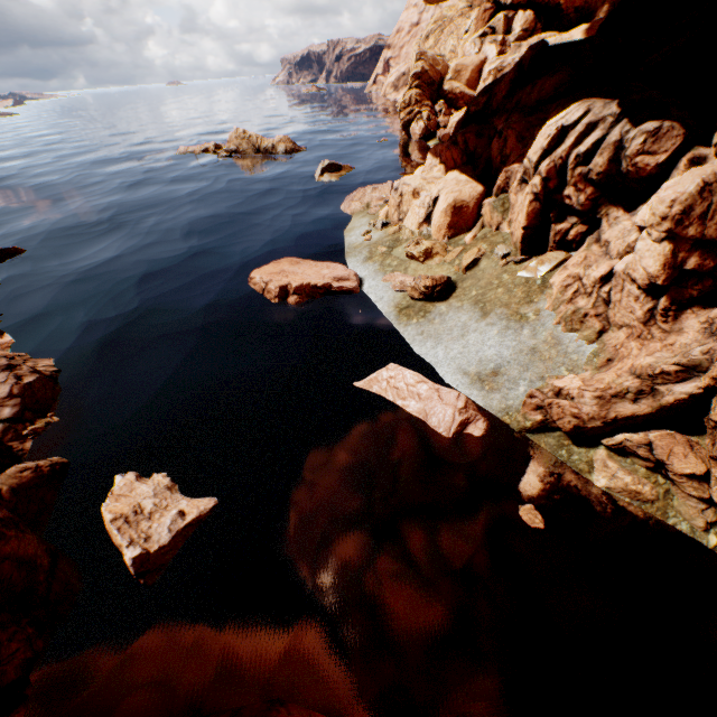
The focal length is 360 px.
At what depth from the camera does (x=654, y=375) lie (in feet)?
25.6

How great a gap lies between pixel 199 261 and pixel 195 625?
56.9 feet

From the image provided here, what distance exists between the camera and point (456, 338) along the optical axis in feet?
39.6

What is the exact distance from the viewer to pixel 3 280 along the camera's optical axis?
1912 cm

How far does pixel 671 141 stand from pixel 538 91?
8.35 metres

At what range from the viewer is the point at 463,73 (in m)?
41.4

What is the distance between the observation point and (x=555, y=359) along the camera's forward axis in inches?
397

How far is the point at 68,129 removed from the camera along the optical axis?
255 feet

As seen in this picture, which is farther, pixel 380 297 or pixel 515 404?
pixel 380 297

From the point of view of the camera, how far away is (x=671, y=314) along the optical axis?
7691 millimetres

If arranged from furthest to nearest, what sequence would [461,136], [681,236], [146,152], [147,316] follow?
[146,152]
[461,136]
[147,316]
[681,236]

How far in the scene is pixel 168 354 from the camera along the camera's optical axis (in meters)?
13.3

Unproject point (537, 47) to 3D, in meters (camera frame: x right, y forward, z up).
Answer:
(7.55, 15.16, 13.14)

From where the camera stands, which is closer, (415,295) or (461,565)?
(461,565)

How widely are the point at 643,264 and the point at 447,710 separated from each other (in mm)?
9136

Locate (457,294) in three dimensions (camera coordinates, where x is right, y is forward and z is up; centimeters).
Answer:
(369, 1334, 240)

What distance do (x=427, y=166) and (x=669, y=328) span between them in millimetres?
17610

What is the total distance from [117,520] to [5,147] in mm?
86334

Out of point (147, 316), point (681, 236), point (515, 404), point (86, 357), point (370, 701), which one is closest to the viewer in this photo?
point (370, 701)

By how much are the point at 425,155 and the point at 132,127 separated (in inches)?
2763

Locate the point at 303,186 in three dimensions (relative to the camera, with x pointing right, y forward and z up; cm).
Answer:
(-468, 3027, 1452)

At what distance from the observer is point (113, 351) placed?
13.6 m

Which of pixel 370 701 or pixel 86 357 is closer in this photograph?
pixel 370 701
